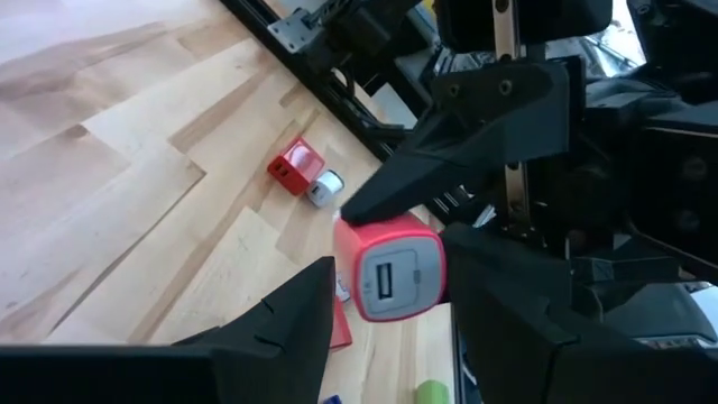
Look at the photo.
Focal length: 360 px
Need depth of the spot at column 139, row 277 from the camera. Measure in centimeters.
About 23.9 centimeters.
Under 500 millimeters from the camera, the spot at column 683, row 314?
No.
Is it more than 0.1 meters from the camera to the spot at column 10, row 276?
Yes.
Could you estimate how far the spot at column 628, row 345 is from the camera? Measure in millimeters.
About 56 millimeters.
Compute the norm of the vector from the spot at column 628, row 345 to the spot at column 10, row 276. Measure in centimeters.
About 26.7 centimeters.
